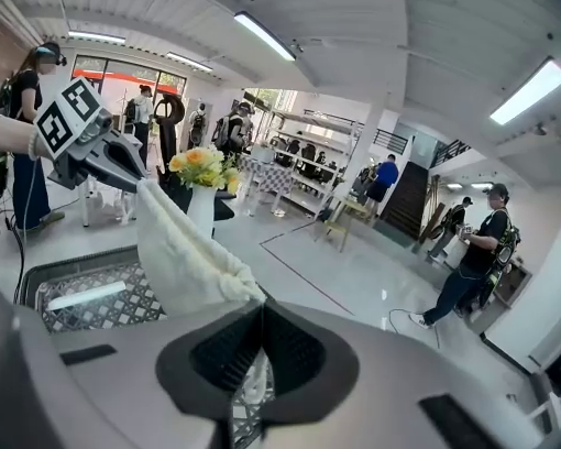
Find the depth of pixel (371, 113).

~8.8 feet

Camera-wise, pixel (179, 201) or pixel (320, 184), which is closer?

pixel (179, 201)

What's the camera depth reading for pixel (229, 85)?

~13.9 feet

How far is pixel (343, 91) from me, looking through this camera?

~9.3 feet

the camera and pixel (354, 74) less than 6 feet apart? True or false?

false

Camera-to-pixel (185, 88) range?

~12.1 feet

